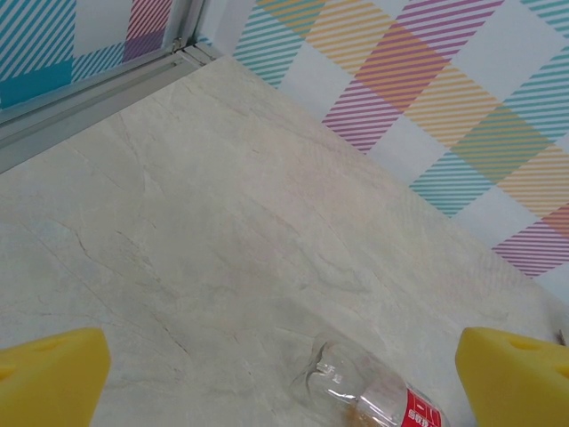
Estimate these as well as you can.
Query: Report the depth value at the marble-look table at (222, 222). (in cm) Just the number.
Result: 33.6
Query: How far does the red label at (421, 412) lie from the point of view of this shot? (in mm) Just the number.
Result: 240
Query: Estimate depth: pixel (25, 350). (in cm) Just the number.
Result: 7.5
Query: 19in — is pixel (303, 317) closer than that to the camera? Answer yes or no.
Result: Yes.
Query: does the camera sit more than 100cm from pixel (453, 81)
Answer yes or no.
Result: No.
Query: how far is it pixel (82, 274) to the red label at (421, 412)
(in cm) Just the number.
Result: 25.9
